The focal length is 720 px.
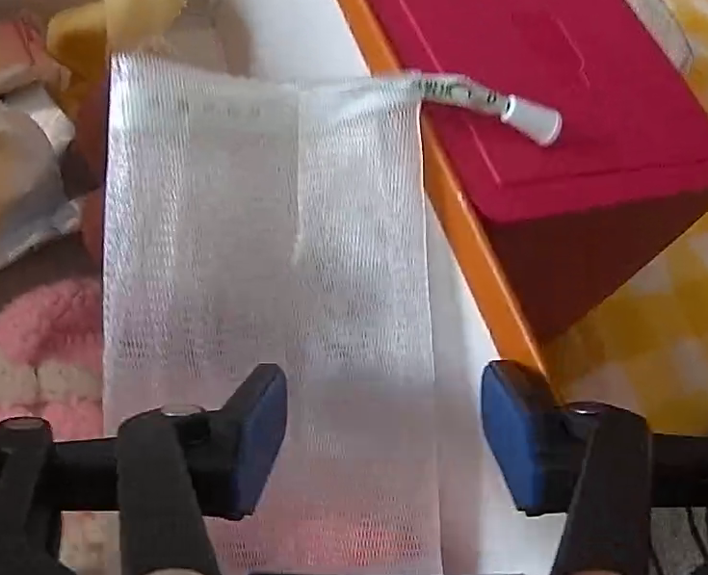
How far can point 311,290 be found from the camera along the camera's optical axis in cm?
17.9

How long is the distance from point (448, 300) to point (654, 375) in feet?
0.595

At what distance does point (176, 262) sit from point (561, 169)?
0.341 ft

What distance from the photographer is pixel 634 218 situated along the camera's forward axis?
208 mm

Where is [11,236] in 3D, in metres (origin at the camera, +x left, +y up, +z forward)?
(0.110, 0.014, 0.212)

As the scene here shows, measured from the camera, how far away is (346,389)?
179 mm

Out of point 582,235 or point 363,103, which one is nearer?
point 363,103

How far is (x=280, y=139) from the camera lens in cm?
17.8

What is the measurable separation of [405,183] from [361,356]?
0.145 ft

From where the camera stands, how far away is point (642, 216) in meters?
0.208

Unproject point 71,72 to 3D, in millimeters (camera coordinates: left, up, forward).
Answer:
(111, 81, 258)

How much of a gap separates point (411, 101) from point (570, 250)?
0.070m

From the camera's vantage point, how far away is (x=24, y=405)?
0.627 feet

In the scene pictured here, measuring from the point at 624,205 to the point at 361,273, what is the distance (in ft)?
0.262

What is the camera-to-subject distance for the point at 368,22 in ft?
0.632

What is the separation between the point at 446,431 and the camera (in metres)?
0.178

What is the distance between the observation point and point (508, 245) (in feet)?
0.609

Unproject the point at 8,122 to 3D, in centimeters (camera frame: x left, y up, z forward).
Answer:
(11.3, 5.1, 21.2)

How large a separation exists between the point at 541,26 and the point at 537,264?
0.262ft
